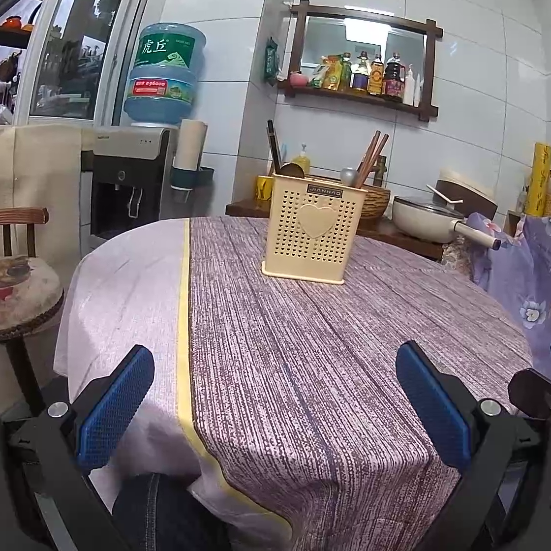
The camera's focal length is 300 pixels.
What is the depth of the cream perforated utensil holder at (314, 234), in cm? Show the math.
True size: about 13.3 cm
Edges: (269, 223), (355, 236)
Size in pixels = sqrt((355 - 269)^2 + (236 - 223)^2) = 87 px
Distance = focal length * true size / size in pixels = 300 * 13.3 / 87 = 45.9 cm
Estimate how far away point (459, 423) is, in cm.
6.1
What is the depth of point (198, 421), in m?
0.183
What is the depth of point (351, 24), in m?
1.153
